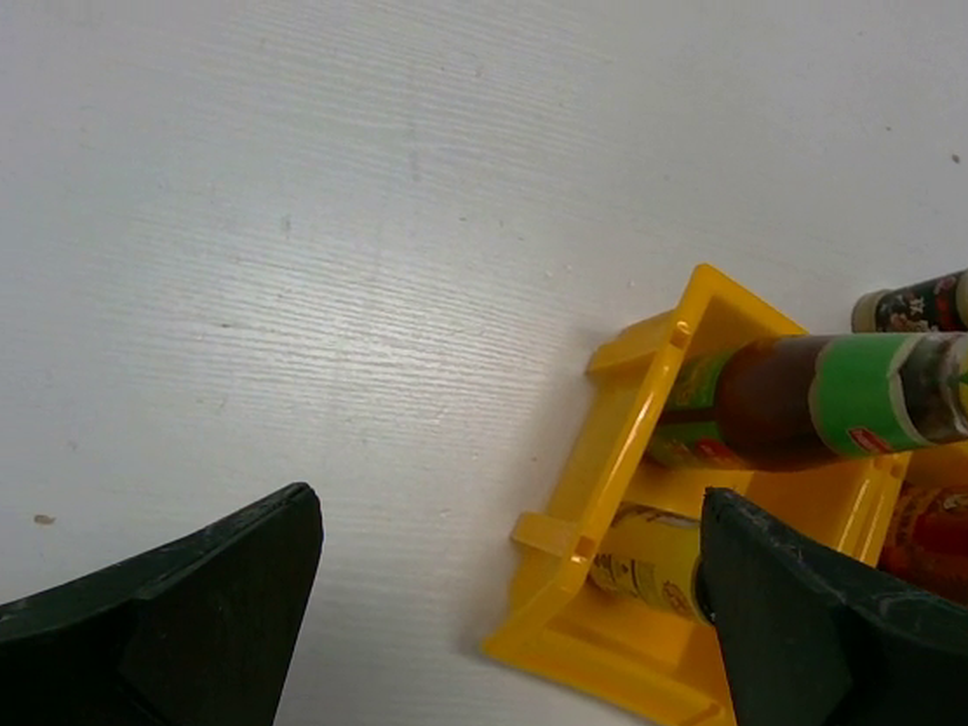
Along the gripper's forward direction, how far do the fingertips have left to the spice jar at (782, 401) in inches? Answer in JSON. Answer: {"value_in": 2.9}
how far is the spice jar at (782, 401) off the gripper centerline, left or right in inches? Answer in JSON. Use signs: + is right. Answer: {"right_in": 3.6}
